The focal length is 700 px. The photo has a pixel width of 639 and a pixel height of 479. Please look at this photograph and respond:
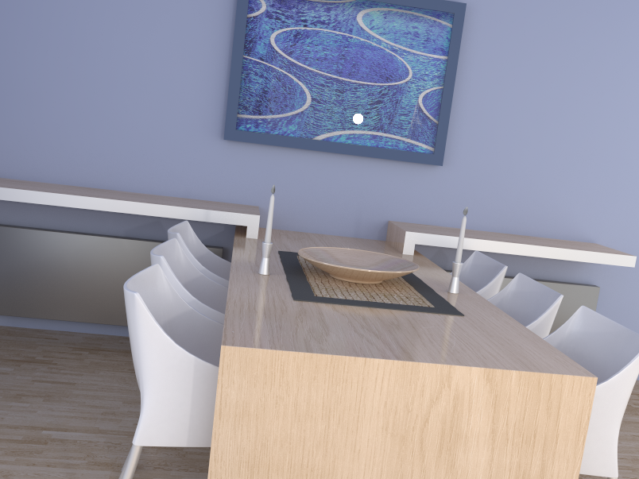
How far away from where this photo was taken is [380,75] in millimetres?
3943

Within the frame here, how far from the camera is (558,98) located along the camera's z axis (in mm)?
4138

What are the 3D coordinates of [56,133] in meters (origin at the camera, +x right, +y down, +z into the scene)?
(-1.44, -0.58, 3.88)

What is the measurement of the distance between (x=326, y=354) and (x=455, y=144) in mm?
2594

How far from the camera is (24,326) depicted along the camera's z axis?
4023 millimetres

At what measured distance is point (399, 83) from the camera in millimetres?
3963

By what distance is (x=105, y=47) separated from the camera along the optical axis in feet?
12.6

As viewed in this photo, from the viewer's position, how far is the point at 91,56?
3.84 m

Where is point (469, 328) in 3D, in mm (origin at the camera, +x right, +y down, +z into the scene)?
(479, 285, 2248)

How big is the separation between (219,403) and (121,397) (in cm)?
158

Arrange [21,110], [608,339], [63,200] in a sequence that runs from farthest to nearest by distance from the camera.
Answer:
[21,110] > [63,200] > [608,339]

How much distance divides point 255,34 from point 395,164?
1065 mm

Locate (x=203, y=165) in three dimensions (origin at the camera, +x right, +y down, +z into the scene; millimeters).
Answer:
(-652, -416, 3988)

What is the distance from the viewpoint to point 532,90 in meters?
4.11

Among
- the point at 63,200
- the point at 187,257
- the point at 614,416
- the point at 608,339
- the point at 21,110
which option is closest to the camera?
the point at 614,416

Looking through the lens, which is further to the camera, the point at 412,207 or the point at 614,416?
the point at 412,207

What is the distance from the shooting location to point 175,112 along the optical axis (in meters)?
3.93

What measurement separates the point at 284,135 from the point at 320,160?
10.4 inches

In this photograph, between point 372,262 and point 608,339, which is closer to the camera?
point 608,339

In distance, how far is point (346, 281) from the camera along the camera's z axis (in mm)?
2766

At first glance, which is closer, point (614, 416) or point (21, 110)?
point (614, 416)

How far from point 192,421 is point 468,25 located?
295 centimetres

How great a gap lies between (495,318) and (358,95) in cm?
189
